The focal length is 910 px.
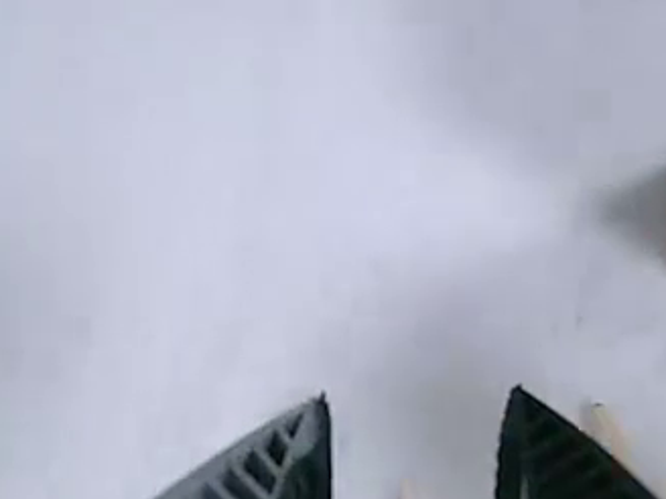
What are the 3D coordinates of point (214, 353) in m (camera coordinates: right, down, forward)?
(-0.045, 0.040, 0.353)

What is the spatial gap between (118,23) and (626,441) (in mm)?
279

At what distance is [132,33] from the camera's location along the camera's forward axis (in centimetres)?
41.3

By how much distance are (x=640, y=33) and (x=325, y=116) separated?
0.14m

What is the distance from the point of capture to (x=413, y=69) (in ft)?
1.30

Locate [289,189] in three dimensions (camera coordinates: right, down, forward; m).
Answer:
(-0.018, -0.025, 0.378)

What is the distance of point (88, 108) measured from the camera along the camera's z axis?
39.9 centimetres

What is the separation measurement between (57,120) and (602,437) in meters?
0.26

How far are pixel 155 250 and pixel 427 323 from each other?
11.3 cm

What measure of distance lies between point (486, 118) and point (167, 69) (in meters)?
0.14

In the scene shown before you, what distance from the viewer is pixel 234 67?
0.40 m

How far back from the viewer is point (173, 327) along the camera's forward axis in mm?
358

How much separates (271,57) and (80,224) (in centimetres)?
10.8

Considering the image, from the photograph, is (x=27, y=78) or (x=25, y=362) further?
(x=27, y=78)

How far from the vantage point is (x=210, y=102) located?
0.40 meters

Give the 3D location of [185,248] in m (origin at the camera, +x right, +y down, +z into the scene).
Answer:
(-0.059, 0.000, 0.371)

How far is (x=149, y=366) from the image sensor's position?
353 mm

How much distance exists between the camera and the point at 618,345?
0.34m

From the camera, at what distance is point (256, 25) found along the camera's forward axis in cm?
41.0
